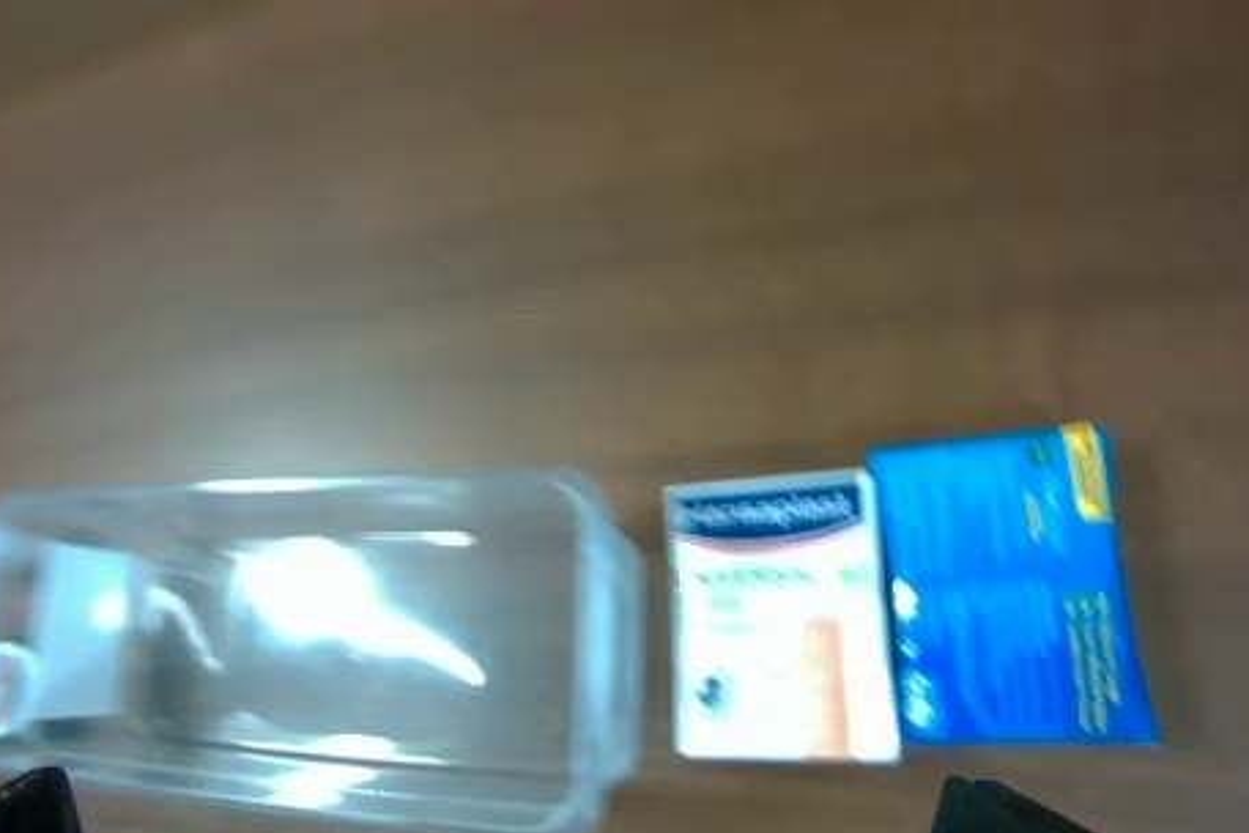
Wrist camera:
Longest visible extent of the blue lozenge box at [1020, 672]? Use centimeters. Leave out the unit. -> 11.1
